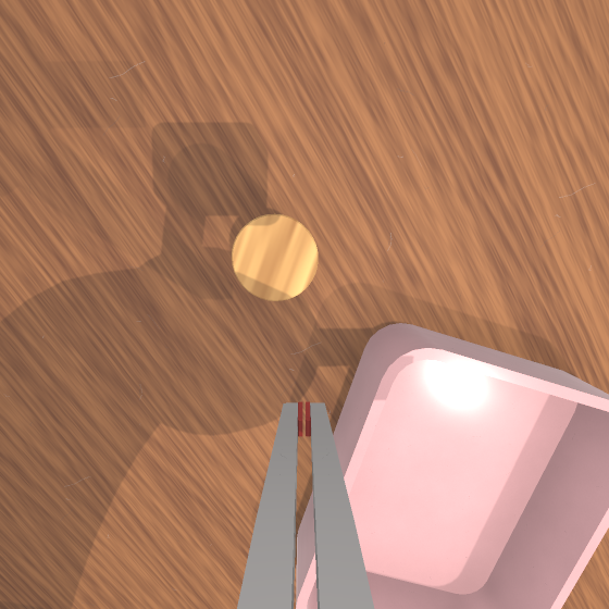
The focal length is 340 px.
Operator: Alignment to the tray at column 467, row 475, two components please: lateral and vertical. Roughly is fine.
Robot: Right: 11 cm and down: 8 cm
Operator: Estimate the camera's range to the tray. Roughly is fine.
Robot: About 22 cm
Operator: Tool tip moves 2.9 cm along its heading. Still short of the point at column 563, row 363 afterwards? Yes or no?
Robot: Yes
